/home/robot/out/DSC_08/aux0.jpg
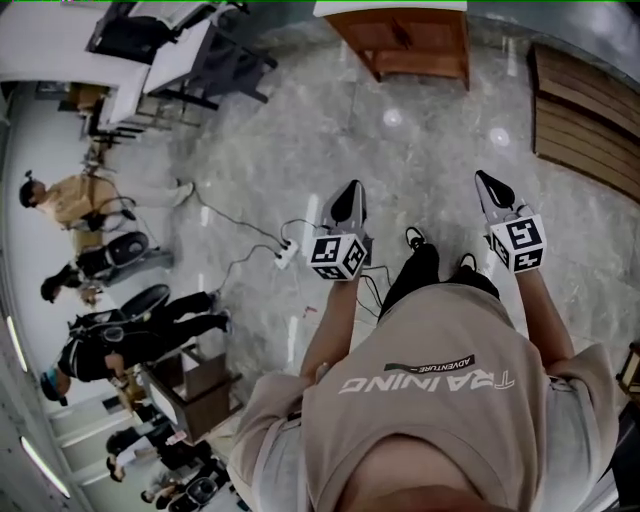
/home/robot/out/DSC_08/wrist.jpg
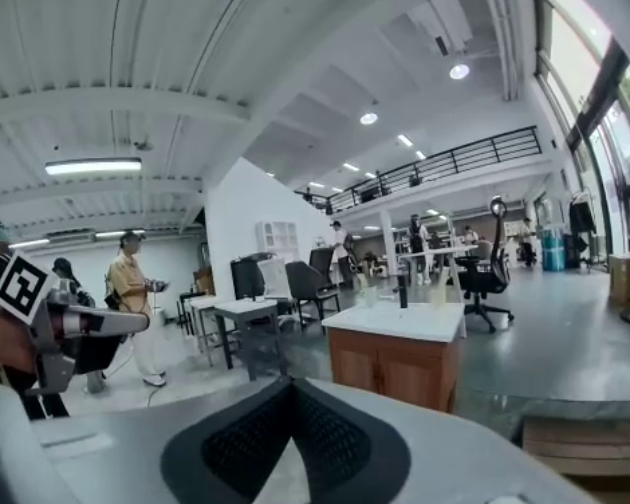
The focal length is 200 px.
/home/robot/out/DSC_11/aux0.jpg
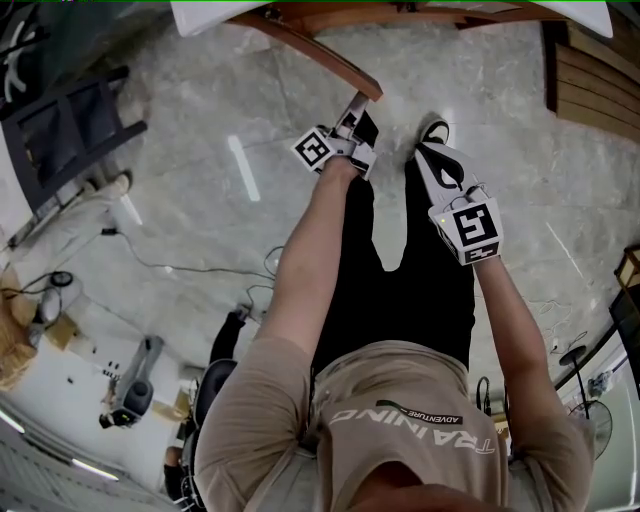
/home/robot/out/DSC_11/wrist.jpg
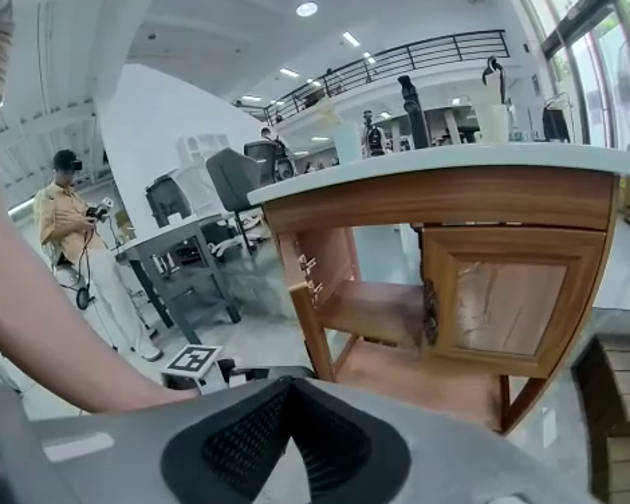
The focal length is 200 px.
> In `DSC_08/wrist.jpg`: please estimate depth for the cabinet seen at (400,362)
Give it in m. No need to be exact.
0.7 m
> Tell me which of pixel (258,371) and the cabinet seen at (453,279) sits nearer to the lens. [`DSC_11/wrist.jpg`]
pixel (258,371)
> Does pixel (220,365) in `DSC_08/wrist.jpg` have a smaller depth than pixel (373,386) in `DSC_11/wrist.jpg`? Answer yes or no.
no
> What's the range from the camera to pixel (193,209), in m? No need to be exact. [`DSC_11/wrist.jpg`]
1.7 m
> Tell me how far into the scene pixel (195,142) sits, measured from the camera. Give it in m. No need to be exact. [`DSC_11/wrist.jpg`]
3.0 m
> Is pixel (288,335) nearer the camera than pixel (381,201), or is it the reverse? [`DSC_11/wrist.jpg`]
pixel (381,201)
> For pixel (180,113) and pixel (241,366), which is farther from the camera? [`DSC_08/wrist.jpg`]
pixel (241,366)
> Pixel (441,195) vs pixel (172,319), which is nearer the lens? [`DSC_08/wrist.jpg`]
pixel (172,319)
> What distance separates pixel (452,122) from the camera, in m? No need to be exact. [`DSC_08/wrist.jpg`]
5.2 m
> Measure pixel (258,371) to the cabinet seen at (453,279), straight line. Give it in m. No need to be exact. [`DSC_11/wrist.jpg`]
0.3 m
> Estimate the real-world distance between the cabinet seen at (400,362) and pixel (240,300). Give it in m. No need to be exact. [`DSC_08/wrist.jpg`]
1.8 m
